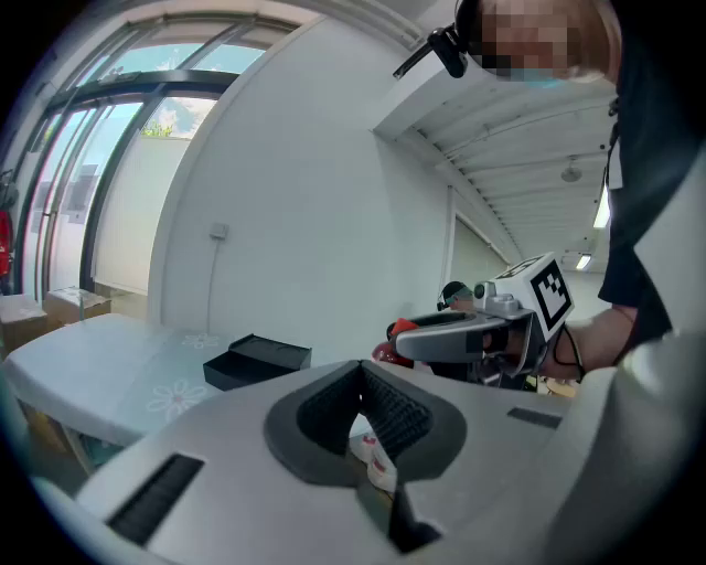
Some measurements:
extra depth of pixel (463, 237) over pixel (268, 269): 128.3 centimeters
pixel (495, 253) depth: 297.4 centimeters
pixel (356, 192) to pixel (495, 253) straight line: 355.9 centimeters
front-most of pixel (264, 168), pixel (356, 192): pixel (264, 168)
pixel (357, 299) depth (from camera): 117.8 centimeters
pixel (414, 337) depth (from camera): 14.1 centimeters
